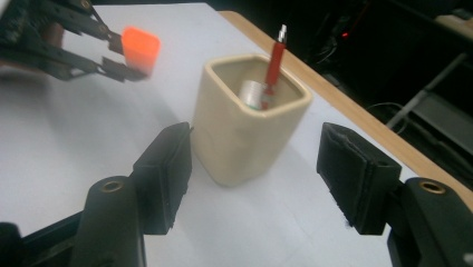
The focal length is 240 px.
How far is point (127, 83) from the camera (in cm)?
32.4
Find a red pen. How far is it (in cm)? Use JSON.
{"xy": [272, 67], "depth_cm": 22.6}
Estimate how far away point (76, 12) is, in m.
0.204
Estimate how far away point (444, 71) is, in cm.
123.6
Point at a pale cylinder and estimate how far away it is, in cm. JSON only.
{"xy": [252, 94], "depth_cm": 24.6}
